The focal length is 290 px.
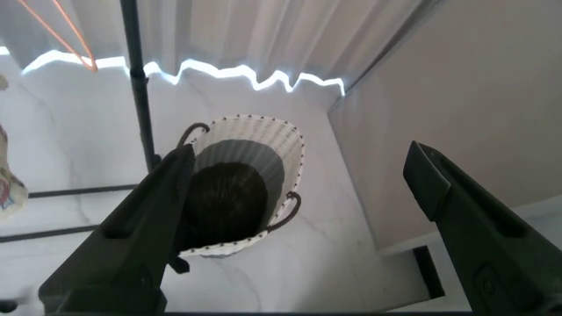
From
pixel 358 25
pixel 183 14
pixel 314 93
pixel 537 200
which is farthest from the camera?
pixel 314 93

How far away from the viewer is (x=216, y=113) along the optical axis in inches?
53.18

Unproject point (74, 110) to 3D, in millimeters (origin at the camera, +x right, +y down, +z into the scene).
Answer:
(-823, -190, 1132)

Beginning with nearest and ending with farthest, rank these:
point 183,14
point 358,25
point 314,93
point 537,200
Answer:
1. point 537,200
2. point 183,14
3. point 358,25
4. point 314,93

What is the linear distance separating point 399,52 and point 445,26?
0.20 m

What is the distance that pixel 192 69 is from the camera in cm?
138.9

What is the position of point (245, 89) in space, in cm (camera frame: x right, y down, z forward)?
(-17.0, -34.5, 145.8)

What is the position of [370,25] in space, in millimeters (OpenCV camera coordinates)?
(400, -575, 1236)

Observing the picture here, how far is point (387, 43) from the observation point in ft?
4.32

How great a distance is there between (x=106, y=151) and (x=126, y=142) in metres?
0.08

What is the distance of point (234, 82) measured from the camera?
145.2 cm

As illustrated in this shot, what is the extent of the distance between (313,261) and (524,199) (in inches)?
30.08

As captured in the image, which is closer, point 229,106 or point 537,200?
point 537,200

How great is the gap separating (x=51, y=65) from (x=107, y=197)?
2.055 ft

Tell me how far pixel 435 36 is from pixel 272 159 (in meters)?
0.79

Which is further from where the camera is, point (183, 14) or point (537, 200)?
point (183, 14)

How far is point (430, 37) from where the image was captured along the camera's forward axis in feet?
3.63

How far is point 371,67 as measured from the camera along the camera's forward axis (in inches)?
56.20

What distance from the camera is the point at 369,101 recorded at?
4.524 ft

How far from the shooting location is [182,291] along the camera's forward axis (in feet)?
3.29

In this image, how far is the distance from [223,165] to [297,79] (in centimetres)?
69.4

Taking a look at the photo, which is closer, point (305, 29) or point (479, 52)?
point (479, 52)

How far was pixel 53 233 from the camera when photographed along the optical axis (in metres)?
0.94
